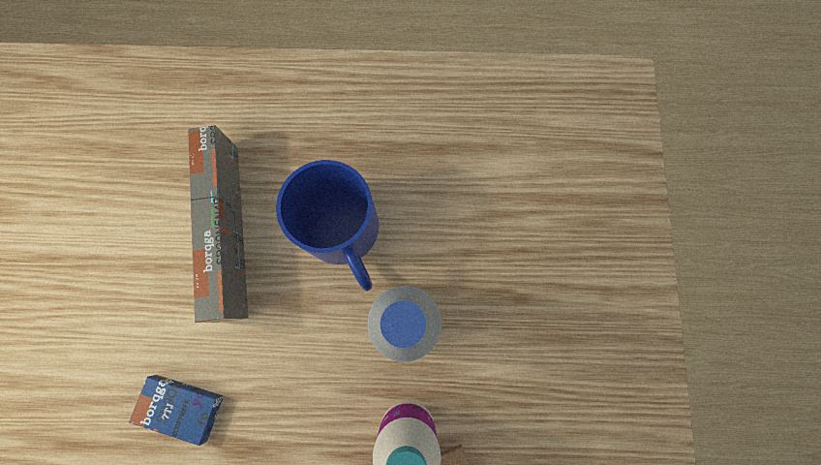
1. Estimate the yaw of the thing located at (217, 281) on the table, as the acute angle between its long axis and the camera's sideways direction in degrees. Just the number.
82
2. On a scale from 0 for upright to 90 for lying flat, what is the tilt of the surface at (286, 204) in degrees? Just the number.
1
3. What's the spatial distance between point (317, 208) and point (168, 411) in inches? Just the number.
9.4
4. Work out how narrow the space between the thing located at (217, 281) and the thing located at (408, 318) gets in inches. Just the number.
5.2
